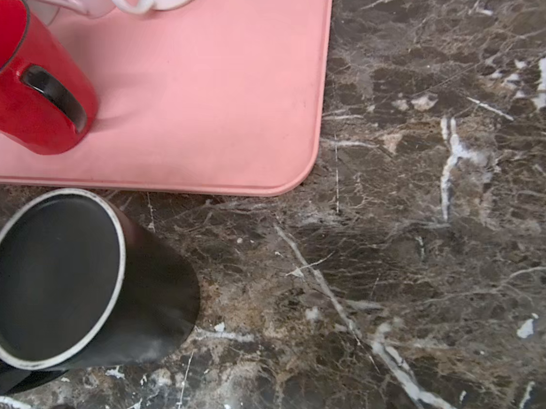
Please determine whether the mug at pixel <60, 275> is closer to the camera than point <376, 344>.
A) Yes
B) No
A
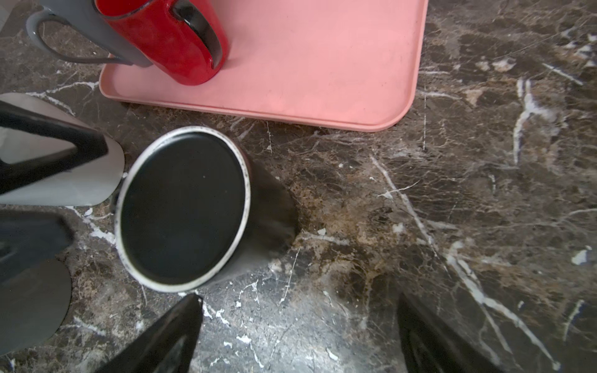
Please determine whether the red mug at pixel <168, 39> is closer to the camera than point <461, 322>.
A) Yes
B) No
B
